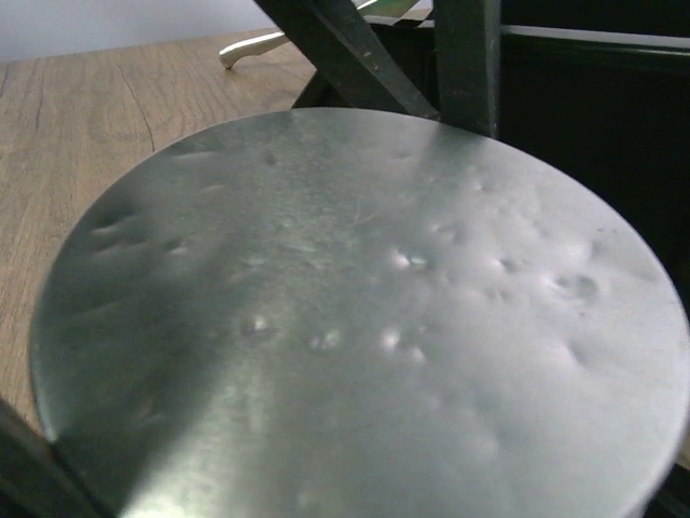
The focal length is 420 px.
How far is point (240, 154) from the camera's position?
0.08 metres

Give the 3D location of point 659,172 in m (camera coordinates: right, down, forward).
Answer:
(0.080, -0.022, 0.106)

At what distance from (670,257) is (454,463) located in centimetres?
11.3

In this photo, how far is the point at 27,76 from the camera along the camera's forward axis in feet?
1.16

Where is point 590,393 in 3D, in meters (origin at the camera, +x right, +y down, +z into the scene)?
(0.026, 0.014, 0.044)

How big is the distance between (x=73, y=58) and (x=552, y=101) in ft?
1.46

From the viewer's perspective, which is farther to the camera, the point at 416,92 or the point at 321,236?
the point at 416,92

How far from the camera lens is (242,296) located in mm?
53

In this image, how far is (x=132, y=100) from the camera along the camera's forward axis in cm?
30.1

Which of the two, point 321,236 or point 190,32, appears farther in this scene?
point 190,32

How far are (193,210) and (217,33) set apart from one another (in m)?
0.52

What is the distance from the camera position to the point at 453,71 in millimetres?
79

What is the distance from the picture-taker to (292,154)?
0.250ft

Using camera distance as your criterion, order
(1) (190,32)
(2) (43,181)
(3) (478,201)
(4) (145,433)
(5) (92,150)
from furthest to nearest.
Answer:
1. (1) (190,32)
2. (5) (92,150)
3. (2) (43,181)
4. (3) (478,201)
5. (4) (145,433)

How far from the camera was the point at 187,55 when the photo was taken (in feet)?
1.27

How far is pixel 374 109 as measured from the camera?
9.4 centimetres

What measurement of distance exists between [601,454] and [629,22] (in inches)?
12.32

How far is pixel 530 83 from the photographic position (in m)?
0.11

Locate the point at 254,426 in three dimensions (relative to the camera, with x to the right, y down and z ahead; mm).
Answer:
(-9, 17, 42)

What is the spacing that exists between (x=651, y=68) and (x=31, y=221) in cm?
23.0

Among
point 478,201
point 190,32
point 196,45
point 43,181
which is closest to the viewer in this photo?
point 478,201
